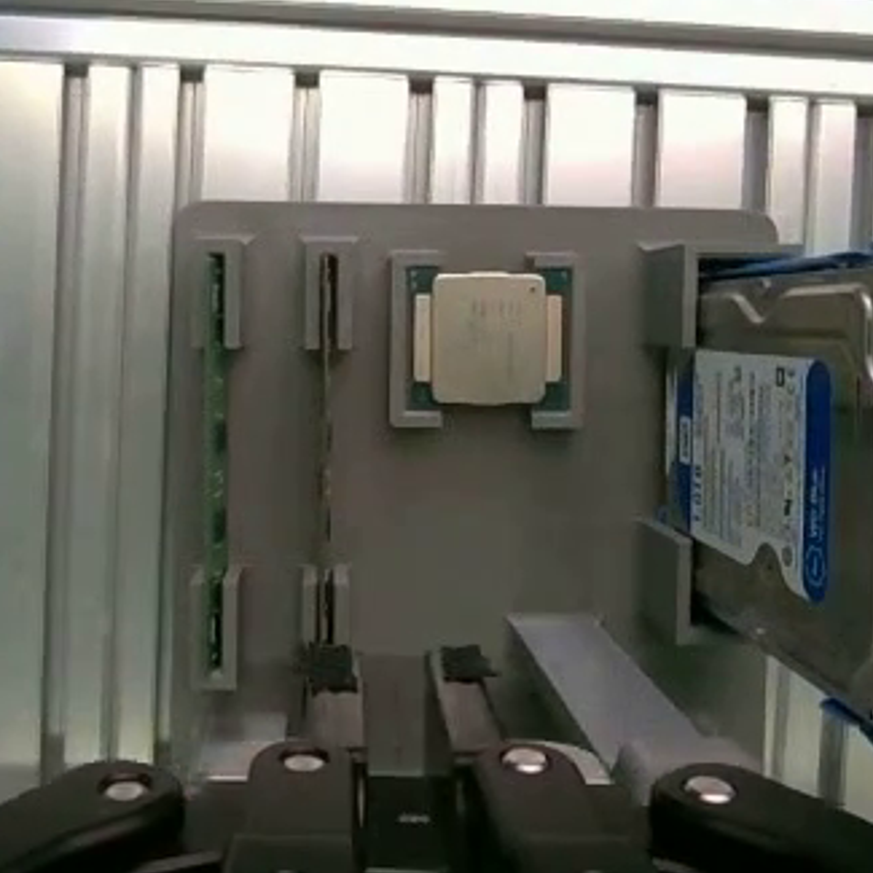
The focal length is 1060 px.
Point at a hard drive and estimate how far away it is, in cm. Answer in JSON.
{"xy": [831, 506], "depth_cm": 24.8}
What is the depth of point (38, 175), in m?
0.364
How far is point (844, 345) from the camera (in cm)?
24.3
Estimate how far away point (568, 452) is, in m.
0.366
